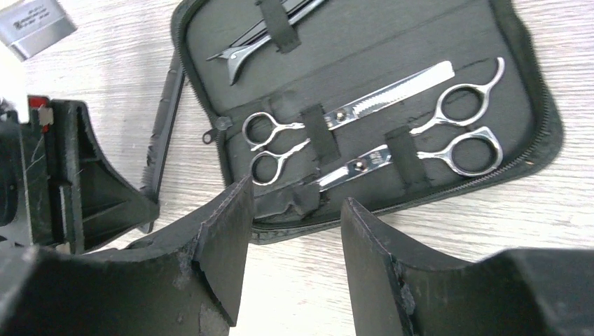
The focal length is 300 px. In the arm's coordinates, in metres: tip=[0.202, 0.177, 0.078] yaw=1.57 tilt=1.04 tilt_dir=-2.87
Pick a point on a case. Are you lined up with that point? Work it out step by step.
Case: at (361, 43)
Spot straight below the gripper: (329, 202)
Gap right in the image: about 0.023 m
Gap up in the image: about 0.107 m
Image right, in the arm's axes = (cos(yaw), sin(yaw)) = (cos(1.57), sin(1.57)) = (0.001, 1.000)
Image up, in the arm's axes = (-sin(yaw), cos(yaw)) = (-1.000, 0.001)
Move = gap right * image right + gap up * image up = 0.023 * (0.001, 1.000) + 0.107 * (-1.000, 0.001) = (-0.107, 0.023) m
Target = tip + move = (0.202, 0.177) + (-0.107, 0.023) = (0.095, 0.200) m
Distance to move = sqrt((-0.107)^2 + 0.023^2) = 0.109 m
Lined up (within 0.02 m)? 0.109 >= 0.02, so no
